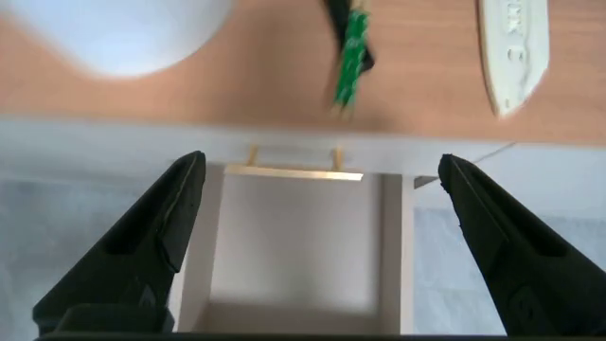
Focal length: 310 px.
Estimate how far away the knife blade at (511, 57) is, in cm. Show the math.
Physical size ≈ 5.0 cm
Edge pixels: (481, 59), (548, 56)
Size in the image = √((548 - 481)² + (59 - 56)²) = 67 px
Distance = focal length × physical size / size in the image = 310 × 5.0 / 67 = 23.1 cm
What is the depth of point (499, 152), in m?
0.235
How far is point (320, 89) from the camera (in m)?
0.223
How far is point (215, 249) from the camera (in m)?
0.580
